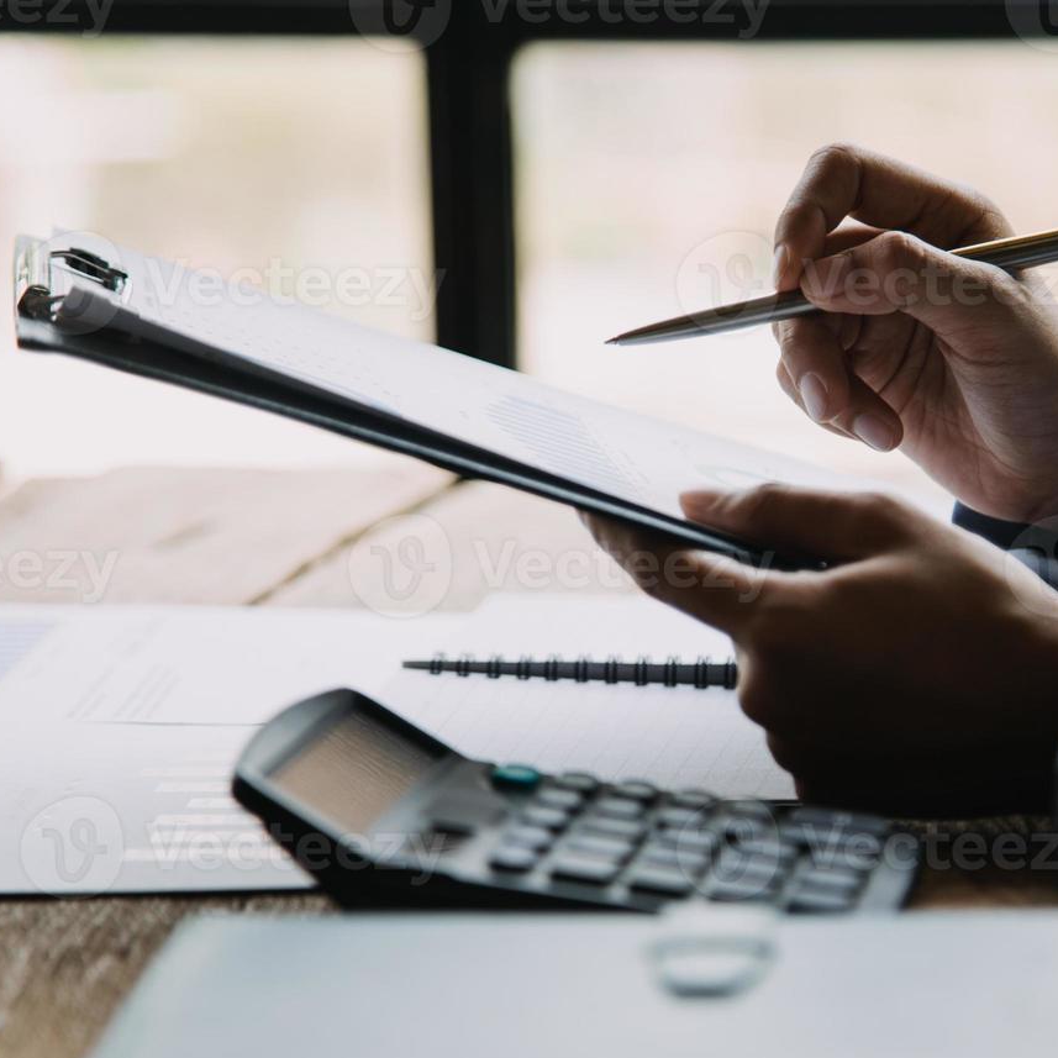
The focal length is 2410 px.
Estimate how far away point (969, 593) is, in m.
0.560
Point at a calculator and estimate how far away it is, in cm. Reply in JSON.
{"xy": [538, 826], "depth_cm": 51.4}
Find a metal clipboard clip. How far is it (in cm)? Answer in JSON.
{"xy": [63, 278], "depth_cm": 57.3}
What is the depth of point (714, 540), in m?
0.589
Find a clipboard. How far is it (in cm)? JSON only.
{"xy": [261, 378], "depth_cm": 54.2}
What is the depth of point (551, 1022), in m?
0.422
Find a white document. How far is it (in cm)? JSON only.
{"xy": [431, 387], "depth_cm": 61.3}
